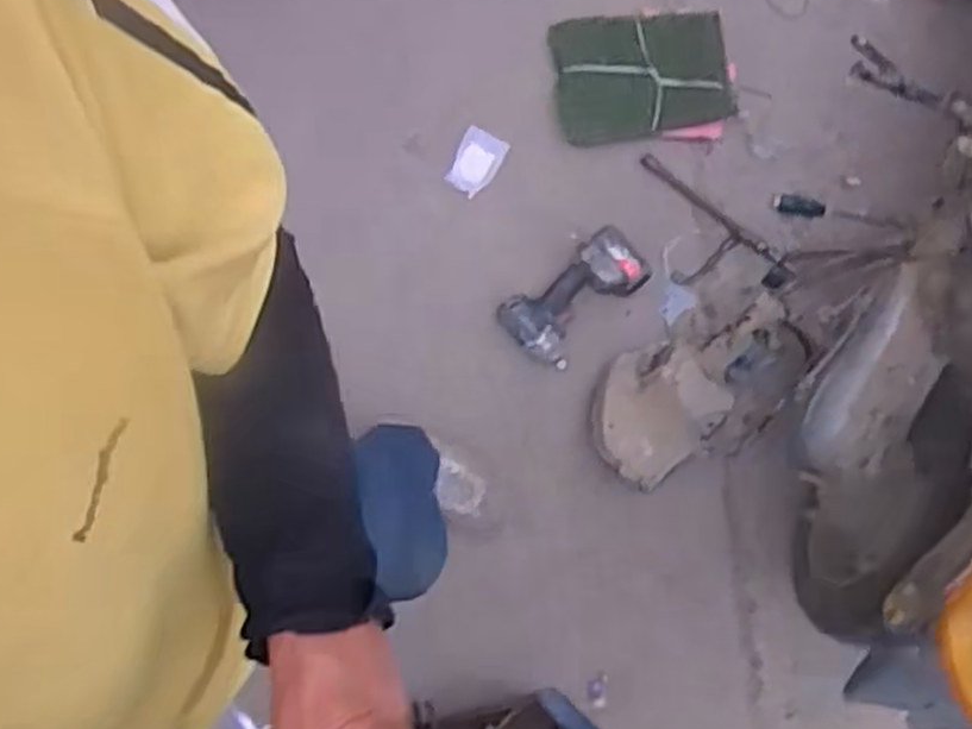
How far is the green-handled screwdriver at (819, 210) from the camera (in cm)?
161.8
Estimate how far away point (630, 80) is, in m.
1.607
